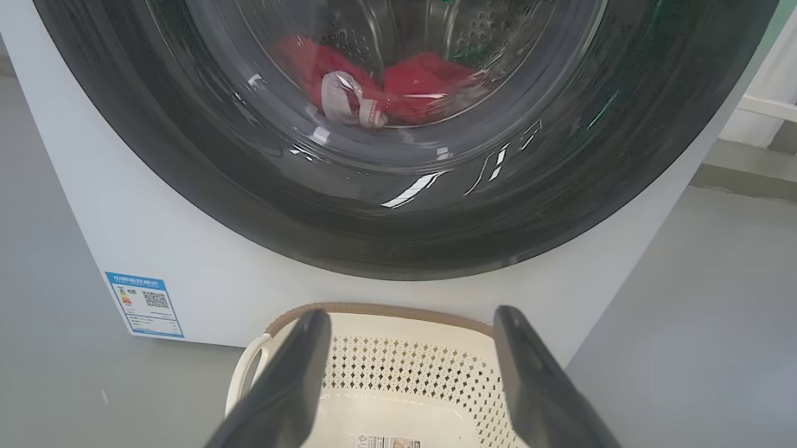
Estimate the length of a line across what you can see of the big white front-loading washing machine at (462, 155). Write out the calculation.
True size ≈ 60.7 cm
Edge pixels: (50, 155), (704, 155)
Size in pixels = 704 - 50 = 654 px
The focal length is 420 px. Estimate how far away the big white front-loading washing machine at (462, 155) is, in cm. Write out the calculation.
Distance = focal length * true size / size in pixels = 420 * 60.7 / 654 = 39.0 cm
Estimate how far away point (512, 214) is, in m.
0.359
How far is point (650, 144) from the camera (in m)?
0.311
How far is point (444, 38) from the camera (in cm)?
40.4
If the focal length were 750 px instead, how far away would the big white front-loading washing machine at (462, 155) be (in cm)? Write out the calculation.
Distance = focal length * true size / size in pixels = 750 * 60.7 / 654 = 69.6 cm
